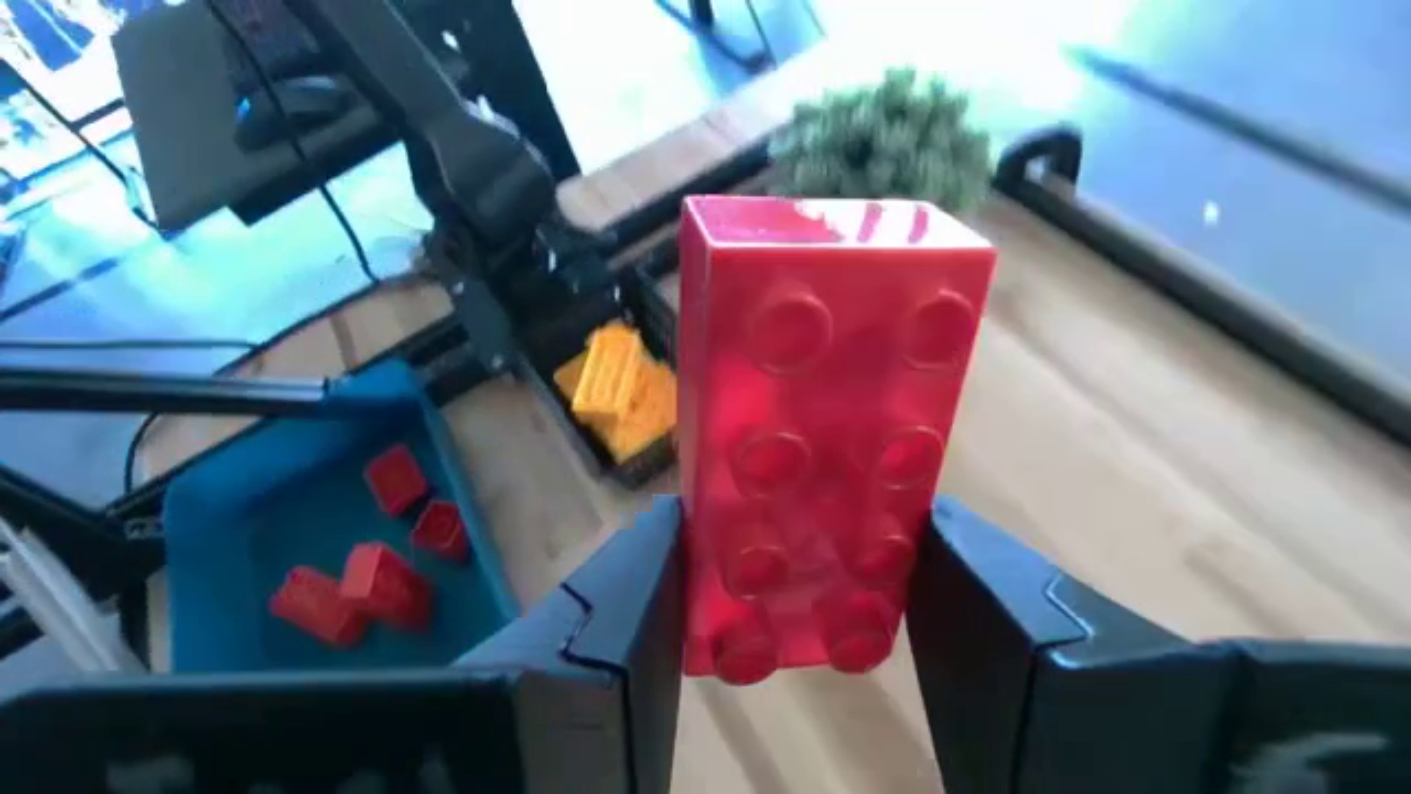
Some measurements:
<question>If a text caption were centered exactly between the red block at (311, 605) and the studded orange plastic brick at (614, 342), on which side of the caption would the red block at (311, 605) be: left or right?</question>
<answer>left</answer>
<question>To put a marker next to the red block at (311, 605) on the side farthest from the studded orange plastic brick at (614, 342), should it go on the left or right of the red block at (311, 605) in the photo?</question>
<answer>left</answer>
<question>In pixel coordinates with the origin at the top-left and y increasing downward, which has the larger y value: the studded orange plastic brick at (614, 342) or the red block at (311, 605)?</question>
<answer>the red block</answer>
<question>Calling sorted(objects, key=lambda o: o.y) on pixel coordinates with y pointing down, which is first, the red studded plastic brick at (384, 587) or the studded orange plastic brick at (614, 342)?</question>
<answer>the studded orange plastic brick</answer>
